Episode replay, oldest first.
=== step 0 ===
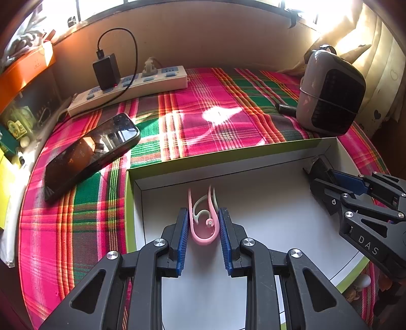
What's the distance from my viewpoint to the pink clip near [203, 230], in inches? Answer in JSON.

{"estimate_in": 4.4}

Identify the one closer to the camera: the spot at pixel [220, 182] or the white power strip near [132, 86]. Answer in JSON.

{"estimate": "spot at pixel [220, 182]"}

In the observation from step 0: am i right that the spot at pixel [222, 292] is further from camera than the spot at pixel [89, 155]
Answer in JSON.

{"estimate": false}

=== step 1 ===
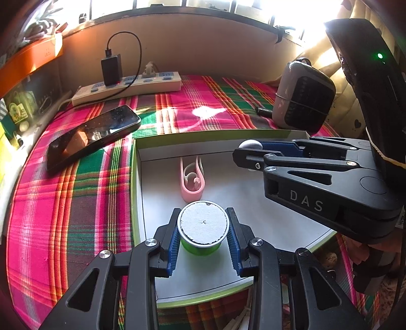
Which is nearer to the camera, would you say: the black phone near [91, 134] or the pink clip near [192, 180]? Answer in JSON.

{"estimate": "pink clip"}

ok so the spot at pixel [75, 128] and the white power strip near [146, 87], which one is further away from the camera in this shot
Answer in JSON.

{"estimate": "white power strip near [146, 87]"}

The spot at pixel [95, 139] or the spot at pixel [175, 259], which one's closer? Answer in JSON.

{"estimate": "spot at pixel [175, 259]"}

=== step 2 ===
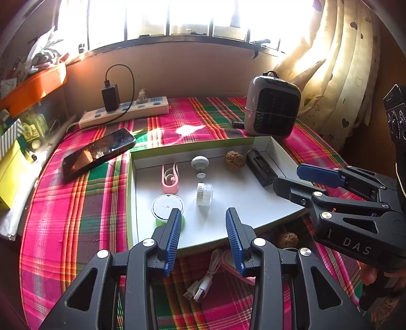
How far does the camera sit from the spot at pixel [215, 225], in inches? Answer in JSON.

{"estimate_in": 7.0}

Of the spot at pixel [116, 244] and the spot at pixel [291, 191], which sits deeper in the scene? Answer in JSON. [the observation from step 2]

{"estimate": "spot at pixel [116, 244]"}

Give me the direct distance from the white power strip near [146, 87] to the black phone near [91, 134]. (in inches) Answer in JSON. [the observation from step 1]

{"estimate_in": 6.3}

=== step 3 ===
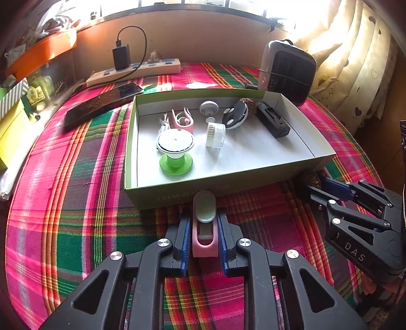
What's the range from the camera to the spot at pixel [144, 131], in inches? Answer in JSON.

{"estimate_in": 7.2}

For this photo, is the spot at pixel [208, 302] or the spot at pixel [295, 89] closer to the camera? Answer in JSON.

{"estimate": "spot at pixel [208, 302]"}

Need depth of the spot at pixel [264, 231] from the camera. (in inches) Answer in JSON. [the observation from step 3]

{"estimate_in": 4.9}

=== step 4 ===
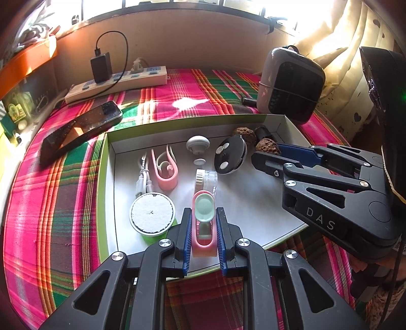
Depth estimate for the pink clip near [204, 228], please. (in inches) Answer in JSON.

{"estimate_in": 4.0}

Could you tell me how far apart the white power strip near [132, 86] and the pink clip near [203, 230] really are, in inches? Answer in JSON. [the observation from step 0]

{"estimate_in": 10.3}

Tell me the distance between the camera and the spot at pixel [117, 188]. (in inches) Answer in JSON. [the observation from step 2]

{"estimate_in": 8.1}

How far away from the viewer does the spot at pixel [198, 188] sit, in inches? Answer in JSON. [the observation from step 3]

{"estimate_in": 4.6}

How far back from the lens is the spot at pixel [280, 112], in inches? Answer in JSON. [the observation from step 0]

{"estimate_in": 8.8}

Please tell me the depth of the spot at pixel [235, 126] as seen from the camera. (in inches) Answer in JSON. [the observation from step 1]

{"estimate_in": 9.4}

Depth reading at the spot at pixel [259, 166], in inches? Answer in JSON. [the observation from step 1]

{"estimate_in": 4.8}

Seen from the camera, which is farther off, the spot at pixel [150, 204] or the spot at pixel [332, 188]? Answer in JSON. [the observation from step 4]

{"estimate": "spot at pixel [150, 204]"}

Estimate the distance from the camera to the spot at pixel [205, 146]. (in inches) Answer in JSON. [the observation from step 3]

{"estimate_in": 6.9}

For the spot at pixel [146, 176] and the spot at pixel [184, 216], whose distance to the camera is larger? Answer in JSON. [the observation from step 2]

{"estimate": "spot at pixel [146, 176]"}

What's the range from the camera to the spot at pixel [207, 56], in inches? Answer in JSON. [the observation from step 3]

{"estimate_in": 16.7}

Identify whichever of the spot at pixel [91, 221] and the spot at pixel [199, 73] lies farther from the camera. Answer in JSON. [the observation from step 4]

{"estimate": "spot at pixel [199, 73]"}

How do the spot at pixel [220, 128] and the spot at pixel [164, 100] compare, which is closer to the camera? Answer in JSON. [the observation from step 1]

{"estimate": "spot at pixel [220, 128]"}

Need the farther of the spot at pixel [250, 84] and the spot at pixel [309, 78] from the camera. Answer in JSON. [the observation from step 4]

{"estimate": "spot at pixel [250, 84]"}

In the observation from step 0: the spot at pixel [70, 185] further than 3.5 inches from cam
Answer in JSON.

{"estimate": true}

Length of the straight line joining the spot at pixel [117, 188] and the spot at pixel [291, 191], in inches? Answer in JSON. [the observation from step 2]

{"estimate_in": 8.6}

